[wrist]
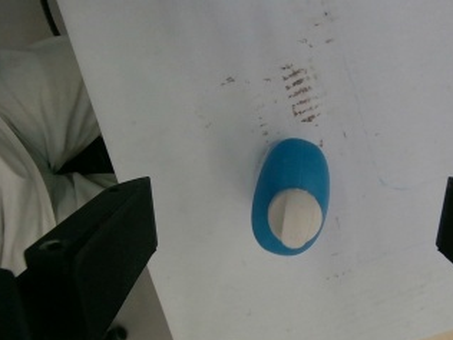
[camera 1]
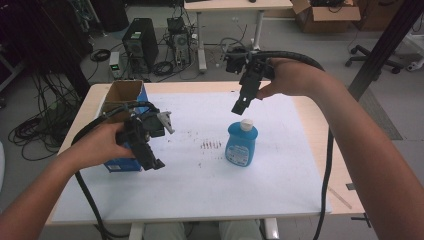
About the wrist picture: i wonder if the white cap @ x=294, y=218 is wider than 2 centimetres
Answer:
yes
